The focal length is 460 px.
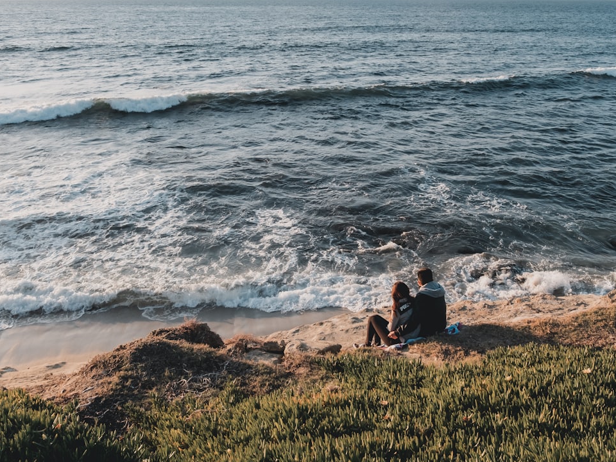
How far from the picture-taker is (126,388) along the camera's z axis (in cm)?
578

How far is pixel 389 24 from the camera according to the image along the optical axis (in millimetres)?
71425

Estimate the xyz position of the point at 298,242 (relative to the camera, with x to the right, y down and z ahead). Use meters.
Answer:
(-0.28, 0.33, 12.69)

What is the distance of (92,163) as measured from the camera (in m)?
18.3

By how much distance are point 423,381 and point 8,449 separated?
13.7 ft

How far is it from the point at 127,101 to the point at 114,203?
14.4m

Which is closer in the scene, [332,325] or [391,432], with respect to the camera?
[391,432]

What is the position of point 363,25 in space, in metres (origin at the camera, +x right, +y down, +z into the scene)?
(8.63, -32.03, 71.01)

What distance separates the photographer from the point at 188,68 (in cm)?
3723

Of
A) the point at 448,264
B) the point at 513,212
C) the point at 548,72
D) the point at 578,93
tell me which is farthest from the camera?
the point at 548,72

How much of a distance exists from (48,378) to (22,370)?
164 cm

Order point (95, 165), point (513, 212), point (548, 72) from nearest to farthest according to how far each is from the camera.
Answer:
point (513, 212) < point (95, 165) < point (548, 72)

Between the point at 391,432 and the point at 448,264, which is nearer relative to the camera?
the point at 391,432

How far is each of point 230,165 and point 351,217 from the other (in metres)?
6.50

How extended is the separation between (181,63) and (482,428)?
4077 centimetres

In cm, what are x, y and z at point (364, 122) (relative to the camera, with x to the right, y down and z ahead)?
(298, -568, 2396)

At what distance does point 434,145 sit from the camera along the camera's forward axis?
20252 millimetres

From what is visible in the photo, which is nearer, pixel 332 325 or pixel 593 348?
pixel 593 348

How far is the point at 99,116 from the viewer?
25.4m

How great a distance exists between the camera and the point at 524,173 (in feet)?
56.7

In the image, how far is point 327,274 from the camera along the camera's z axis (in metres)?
11.3

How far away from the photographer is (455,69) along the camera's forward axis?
36.7m

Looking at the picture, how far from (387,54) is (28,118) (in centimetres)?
3200
